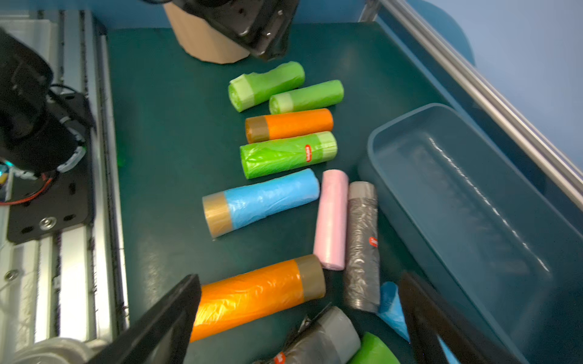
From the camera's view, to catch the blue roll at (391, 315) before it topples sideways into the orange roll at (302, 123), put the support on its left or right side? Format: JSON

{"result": "left"}

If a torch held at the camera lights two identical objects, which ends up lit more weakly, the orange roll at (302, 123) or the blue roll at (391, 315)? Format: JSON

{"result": "the orange roll"}

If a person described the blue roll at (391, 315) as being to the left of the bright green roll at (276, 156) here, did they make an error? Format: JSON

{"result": "yes"}

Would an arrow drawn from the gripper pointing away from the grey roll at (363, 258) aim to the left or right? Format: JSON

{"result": "left"}

